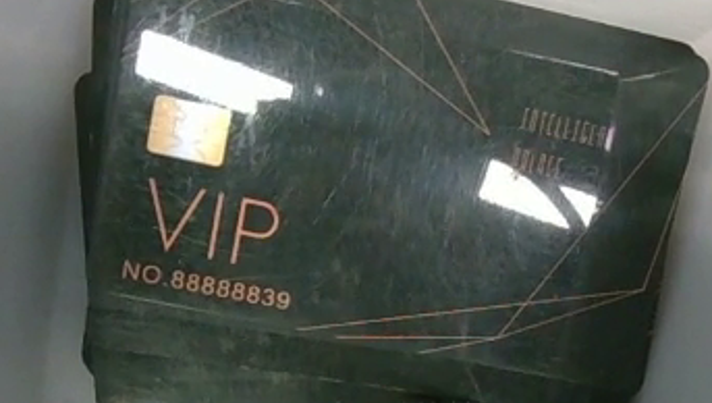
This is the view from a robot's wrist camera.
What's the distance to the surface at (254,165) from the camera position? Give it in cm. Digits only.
14.0
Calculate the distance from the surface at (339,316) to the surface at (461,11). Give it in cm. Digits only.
5.0
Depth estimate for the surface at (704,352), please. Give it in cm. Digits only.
12.6
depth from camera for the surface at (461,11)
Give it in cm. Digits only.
13.9
